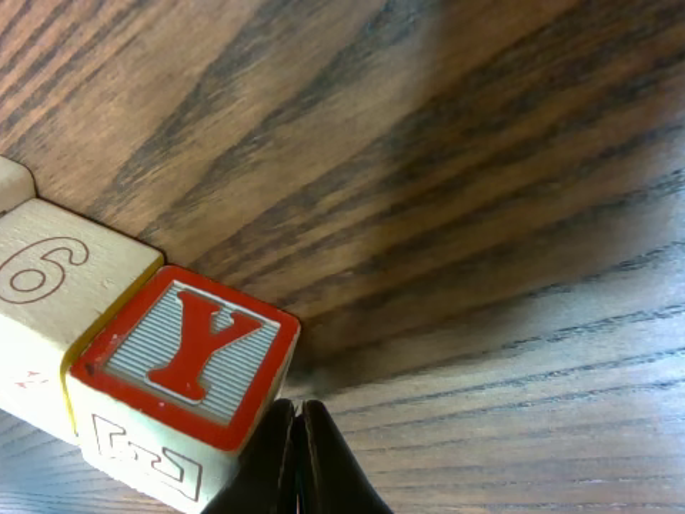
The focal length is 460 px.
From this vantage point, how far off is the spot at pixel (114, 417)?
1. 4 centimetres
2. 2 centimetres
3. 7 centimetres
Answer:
3. 7 centimetres
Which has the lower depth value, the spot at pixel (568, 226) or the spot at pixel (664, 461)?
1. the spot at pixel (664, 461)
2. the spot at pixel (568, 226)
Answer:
2. the spot at pixel (568, 226)
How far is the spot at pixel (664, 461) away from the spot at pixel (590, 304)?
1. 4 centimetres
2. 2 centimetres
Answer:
1. 4 centimetres
